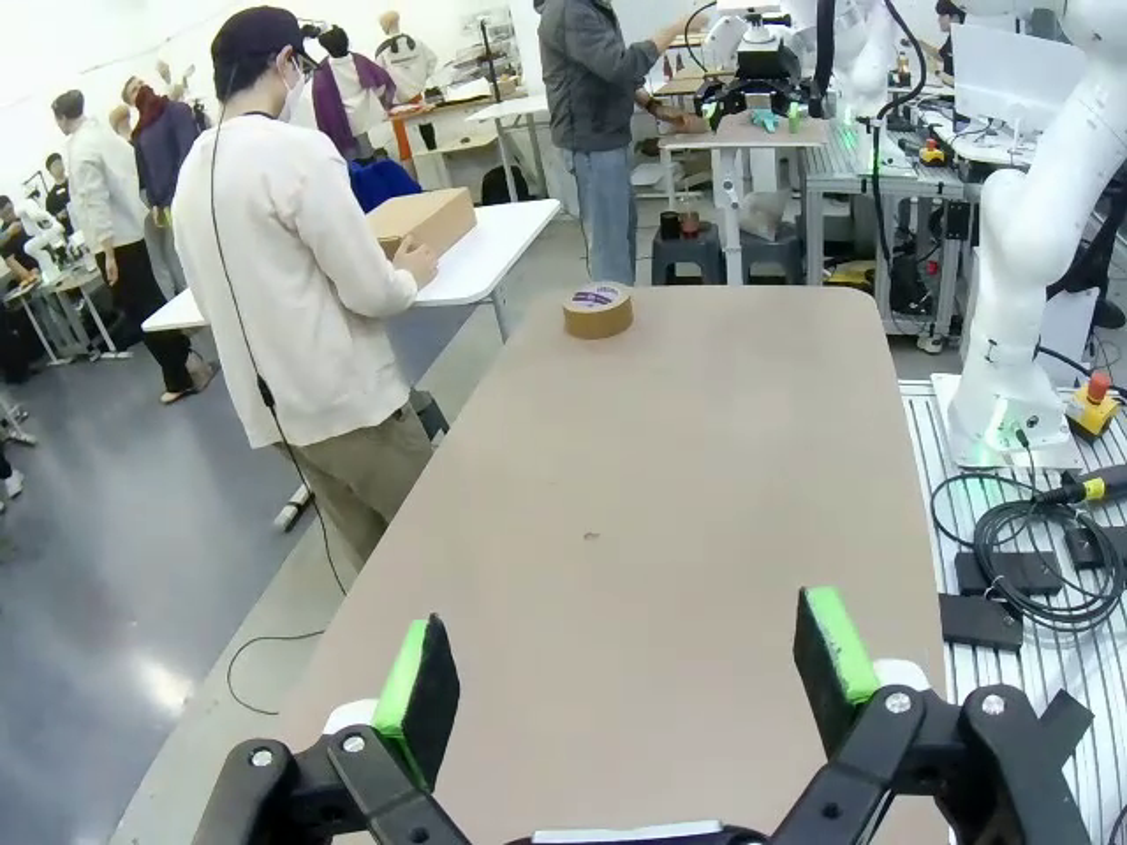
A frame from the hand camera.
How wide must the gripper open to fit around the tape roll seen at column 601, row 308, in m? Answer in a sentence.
In reality, the tape roll seen at column 601, row 308 is 0.104 m wide.
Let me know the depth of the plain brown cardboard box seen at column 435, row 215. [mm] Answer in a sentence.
From the lens, the plain brown cardboard box seen at column 435, row 215 is about 1416 mm away.
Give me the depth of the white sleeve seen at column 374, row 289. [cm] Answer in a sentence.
The range from the camera to the white sleeve seen at column 374, row 289 is 99.2 cm.
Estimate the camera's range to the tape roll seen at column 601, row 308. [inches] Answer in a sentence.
The tape roll seen at column 601, row 308 sits 37.5 in from the camera.
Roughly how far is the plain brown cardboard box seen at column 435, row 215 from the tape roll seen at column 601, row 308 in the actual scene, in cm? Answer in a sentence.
The plain brown cardboard box seen at column 435, row 215 and the tape roll seen at column 601, row 308 are 66.5 cm apart.
